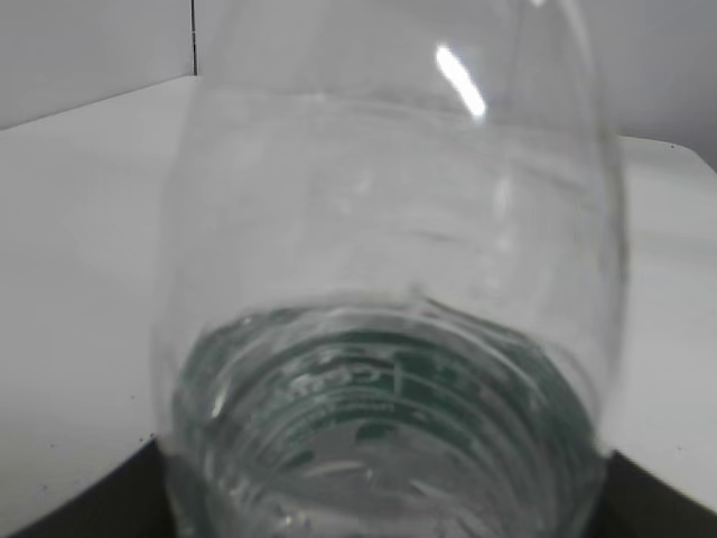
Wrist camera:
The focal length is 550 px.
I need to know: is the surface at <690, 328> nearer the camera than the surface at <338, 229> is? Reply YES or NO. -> YES
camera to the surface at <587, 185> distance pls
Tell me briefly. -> Roughly 427 mm from the viewpoint.
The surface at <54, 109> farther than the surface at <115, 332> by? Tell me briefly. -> 243 mm, approximately.
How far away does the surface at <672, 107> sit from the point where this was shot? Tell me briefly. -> Approximately 533 mm.
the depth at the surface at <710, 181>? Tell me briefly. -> Maybe 466 mm.
